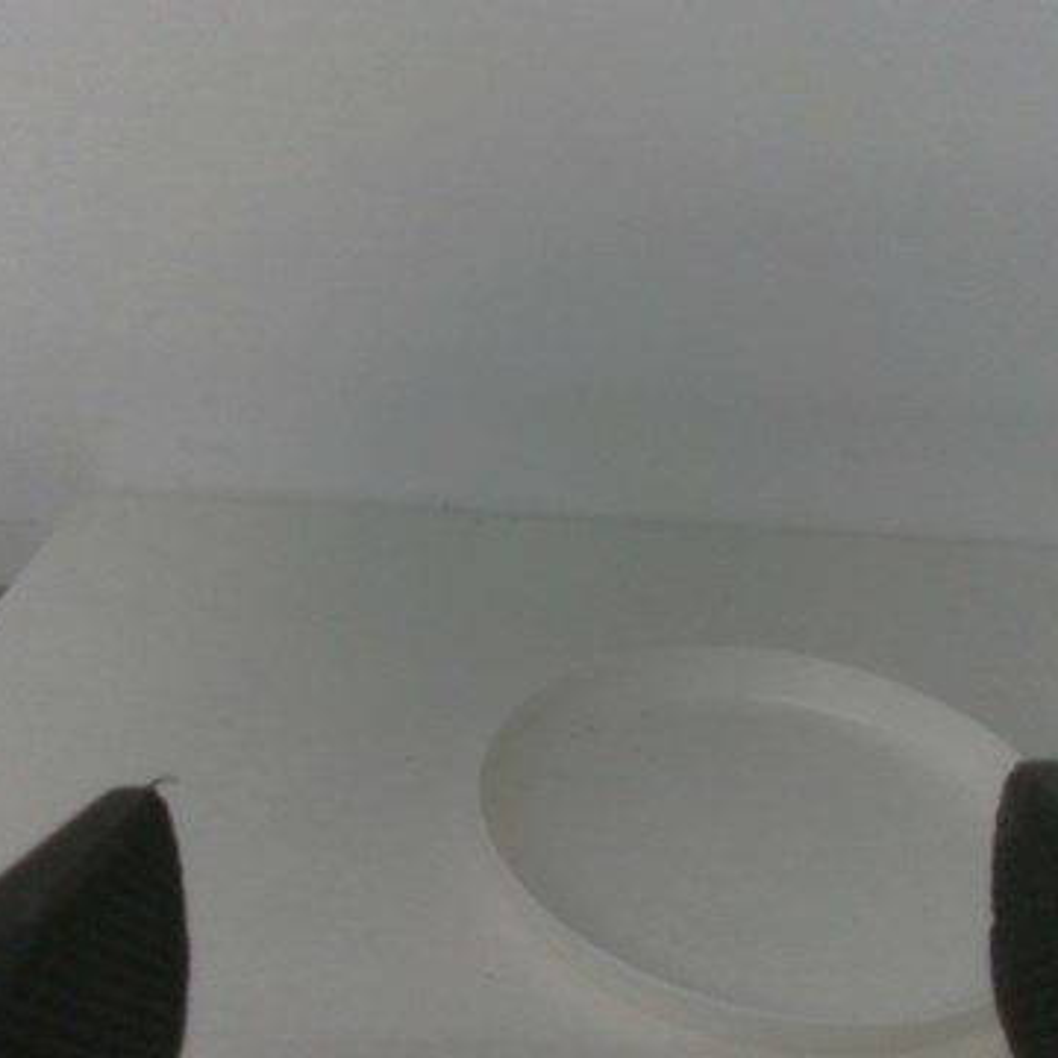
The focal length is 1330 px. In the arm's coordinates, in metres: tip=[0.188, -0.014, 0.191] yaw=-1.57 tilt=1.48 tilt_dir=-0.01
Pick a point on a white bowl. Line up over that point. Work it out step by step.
White bowl: pixel (750, 824)
Going straight down, the gripper lands: below the image
Error right in the image ≈ 0.084 m
Error up in the image ≈ 0.258 m
Image right, in the arm's axes = (cos(yaw), sin(yaw)) = (cos(-1.57), sin(-1.57)) = (0.001, -1.000)
Image up, in the arm's axes = (-sin(yaw), cos(yaw)) = (1.000, 0.001)
Move = error right * image right + error up * image up = 0.084 * (0.001, -1.000) + 0.258 * (1.000, 0.001) = (0.258, -0.084) m
New position = tip + move = (0.188, -0.014) + (0.258, -0.084) = (0.446, -0.098) m
Distance to move = sqrt(0.258^2 + (-0.084)^2) = 0.271 m
Lined up to begin with (within 0.02 m)? 0.271 >= 0.02, so no
